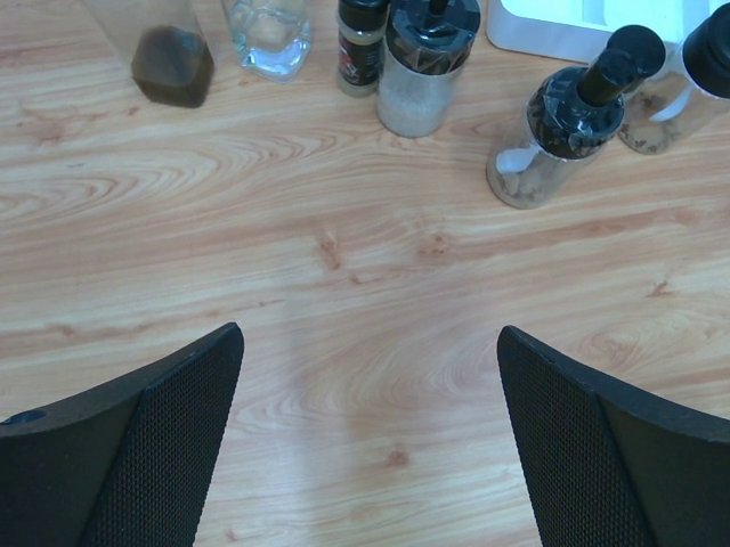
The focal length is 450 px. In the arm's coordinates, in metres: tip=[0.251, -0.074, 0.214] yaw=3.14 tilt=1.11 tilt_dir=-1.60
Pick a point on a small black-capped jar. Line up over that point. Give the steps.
Small black-capped jar: pixel (361, 17)
Going straight down, the gripper lands at: (357, 368)
Gap right in the picture: about -0.002 m
Gap up in the picture: about 0.234 m
Picture right, in the arm's axes = (cos(yaw), sin(yaw)) = (cos(3.14), sin(3.14)) = (-1.000, 0.002)
Picture up, in the arm's axes = (-sin(yaw), cos(yaw)) = (-0.002, -1.000)
Move = gap right * picture right + gap up * picture up = -0.002 * (-1.000, 0.002) + 0.234 * (-0.002, -1.000) = (0.002, -0.234) m
Goal = tip + move = (0.251, -0.074) + (0.002, -0.234) = (0.253, -0.308) m
Distance to move = sqrt(0.002^2 + (-0.234)^2) = 0.234 m
Already lined up (within 0.02 m)? 0.234 >= 0.02, so no
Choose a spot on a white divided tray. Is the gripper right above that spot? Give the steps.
White divided tray: pixel (564, 29)
Going straight down, the gripper lands at: (357, 368)
Gap right in the picture: about 0.175 m
Gap up in the picture: about 0.287 m
Picture right, in the arm's axes = (cos(yaw), sin(yaw)) = (cos(3.14), sin(3.14)) = (-1.000, 0.002)
Picture up, in the arm's axes = (-sin(yaw), cos(yaw)) = (-0.002, -1.000)
Move = gap right * picture right + gap up * picture up = 0.175 * (-1.000, 0.002) + 0.287 * (-0.002, -1.000) = (-0.176, -0.287) m
Goal = tip + move = (0.251, -0.074) + (-0.176, -0.287) = (0.075, -0.361) m
Distance to move = sqrt((-0.176)^2 + (-0.287)^2) = 0.337 m
Lined up (within 0.02 m)? 0.337 >= 0.02, so no
